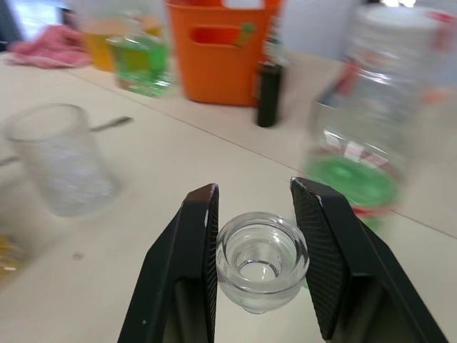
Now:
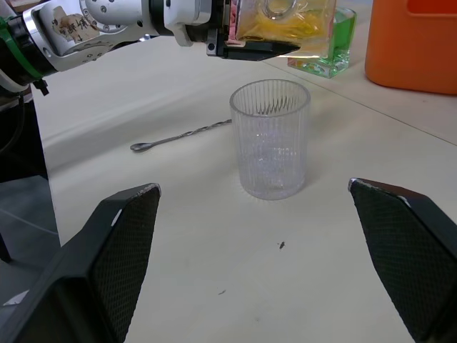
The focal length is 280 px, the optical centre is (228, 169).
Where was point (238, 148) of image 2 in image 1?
[29, 173]
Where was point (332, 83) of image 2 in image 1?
[157, 102]
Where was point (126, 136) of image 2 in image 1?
out of view
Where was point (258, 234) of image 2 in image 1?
[60, 251]
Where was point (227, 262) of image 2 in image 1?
[20, 287]
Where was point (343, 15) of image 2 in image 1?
[151, 41]
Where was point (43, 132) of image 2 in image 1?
out of view
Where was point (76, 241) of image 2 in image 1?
on the gripper
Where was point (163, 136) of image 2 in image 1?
out of view
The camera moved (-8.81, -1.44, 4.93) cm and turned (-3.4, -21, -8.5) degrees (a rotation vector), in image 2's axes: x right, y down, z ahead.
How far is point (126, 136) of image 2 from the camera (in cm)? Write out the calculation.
Match in image 1: out of view, so can't triangulate
Depth: about 38.8 cm
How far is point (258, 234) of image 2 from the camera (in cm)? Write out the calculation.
Match in image 1: (60, 251)
Lens distortion: small
Corrected for the turn = (60, 251) rotated by (3.4, 21, 8.5) degrees = (172, 209)
Shift in x = 172 - 258 = -86 px
Pixels from centre = 172 - 228 = -56 px
Depth = (focal length * move right - pixels from centre * move ahead) / shift = (280 * (-8.81) - (-56) * 4.93) / (-86) = (-2466.8 - (-276.08)) / (-86) = -2190.72 / (-86) = 25.5 cm
